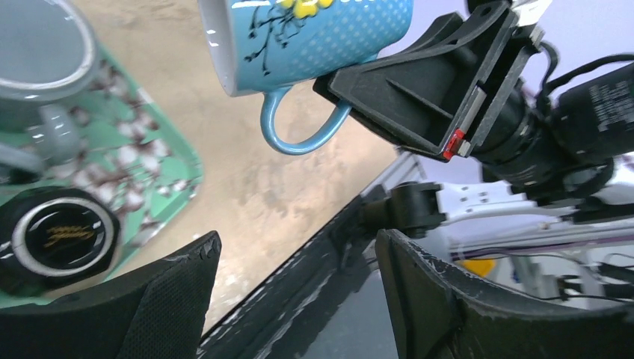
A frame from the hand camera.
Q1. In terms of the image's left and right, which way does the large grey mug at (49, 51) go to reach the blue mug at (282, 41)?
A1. right

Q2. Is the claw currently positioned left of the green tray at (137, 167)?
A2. nope

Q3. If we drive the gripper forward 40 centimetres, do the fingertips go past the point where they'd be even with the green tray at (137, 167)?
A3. yep

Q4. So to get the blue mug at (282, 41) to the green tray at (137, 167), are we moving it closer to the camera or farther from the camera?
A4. farther

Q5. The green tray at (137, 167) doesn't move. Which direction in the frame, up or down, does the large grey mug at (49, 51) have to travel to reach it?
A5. down

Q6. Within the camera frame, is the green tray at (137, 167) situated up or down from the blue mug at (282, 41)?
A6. down

